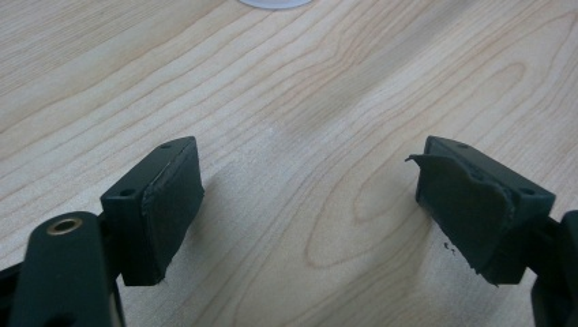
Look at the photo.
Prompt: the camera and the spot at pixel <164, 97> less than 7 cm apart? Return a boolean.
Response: False

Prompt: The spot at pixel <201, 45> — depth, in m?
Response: About 0.133 m

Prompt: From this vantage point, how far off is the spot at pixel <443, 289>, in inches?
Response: About 3.6 in

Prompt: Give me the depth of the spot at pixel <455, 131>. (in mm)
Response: About 116 mm

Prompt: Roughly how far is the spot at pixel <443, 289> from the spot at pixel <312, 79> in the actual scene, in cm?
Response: About 9.1 cm

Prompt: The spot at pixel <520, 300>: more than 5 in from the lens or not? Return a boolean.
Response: False

